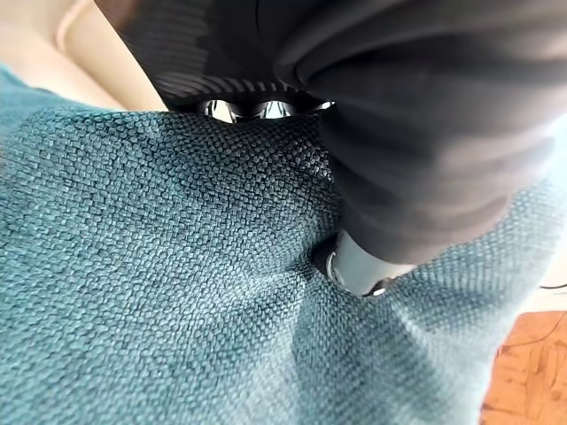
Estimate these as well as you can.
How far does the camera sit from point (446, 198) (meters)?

Point (446, 198) sits about 0.061 meters away.

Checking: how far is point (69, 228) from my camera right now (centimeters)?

It's roughly 7.7 centimeters from the lens.

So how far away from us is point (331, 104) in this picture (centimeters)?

Looks like 7.2 centimeters.

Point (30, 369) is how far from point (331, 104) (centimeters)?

Best guess: 11.2 centimeters.

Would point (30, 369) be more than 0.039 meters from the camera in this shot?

Yes.

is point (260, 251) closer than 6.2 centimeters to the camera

No.

